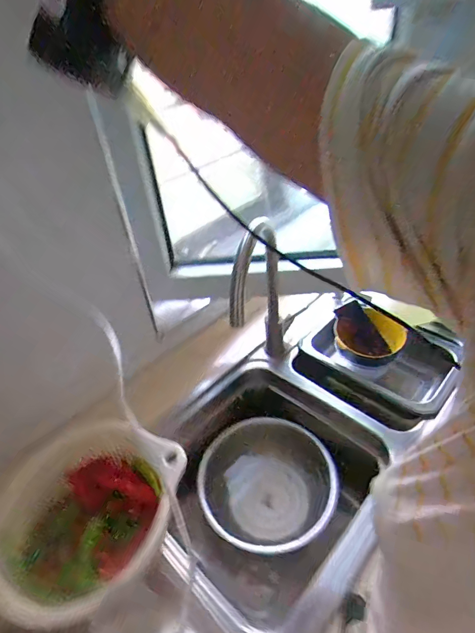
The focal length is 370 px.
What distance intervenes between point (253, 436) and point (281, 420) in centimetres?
7.1

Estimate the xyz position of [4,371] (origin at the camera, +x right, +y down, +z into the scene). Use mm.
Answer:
(-341, 81, 545)

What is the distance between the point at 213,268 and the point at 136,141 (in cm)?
27.6

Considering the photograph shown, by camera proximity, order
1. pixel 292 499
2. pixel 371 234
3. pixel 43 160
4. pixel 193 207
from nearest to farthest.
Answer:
1. pixel 371 234
2. pixel 43 160
3. pixel 292 499
4. pixel 193 207

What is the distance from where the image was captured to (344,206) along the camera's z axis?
235 millimetres

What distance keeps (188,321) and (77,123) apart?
416mm

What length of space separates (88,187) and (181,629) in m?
0.60

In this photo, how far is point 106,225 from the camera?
65.7cm

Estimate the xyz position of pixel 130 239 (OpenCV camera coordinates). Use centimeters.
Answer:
(-19.5, -14.1, 67.9)

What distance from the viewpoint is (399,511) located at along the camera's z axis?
27.3cm

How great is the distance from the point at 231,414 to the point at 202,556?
268 mm

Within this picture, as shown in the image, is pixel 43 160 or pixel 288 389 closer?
pixel 43 160

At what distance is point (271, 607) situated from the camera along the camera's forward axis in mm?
638

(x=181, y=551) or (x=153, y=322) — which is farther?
(x=153, y=322)

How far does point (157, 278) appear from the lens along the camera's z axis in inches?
29.37

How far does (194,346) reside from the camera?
0.82 meters

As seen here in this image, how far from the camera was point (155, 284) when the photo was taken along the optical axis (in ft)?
2.45

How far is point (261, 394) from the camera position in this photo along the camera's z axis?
828 millimetres

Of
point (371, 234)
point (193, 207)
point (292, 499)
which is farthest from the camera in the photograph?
point (193, 207)

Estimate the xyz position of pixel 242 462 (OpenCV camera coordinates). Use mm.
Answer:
(10, 312, 794)

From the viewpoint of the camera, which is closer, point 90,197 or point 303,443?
point 90,197

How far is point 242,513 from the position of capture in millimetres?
748

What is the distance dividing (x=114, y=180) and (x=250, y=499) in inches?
25.75
